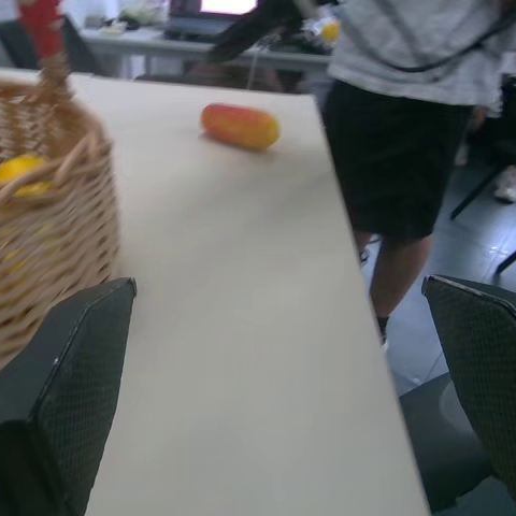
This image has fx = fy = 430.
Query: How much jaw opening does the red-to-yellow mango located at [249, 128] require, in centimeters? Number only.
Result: 4.9
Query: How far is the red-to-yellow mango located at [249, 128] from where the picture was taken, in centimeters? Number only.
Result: 50.7
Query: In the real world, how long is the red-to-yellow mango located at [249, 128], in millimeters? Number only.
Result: 101
